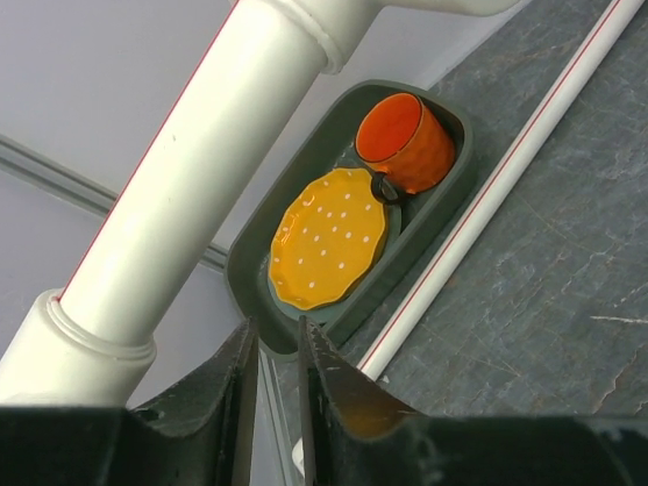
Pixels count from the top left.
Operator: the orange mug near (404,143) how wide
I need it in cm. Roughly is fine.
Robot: Approximately 9cm
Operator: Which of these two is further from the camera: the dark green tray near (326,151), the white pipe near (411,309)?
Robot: The dark green tray
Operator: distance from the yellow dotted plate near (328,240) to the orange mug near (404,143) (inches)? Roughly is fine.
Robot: Approximately 6in
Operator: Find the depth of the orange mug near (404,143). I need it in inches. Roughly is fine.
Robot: Approximately 19in
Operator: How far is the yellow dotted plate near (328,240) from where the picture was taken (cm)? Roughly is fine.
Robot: Approximately 59cm
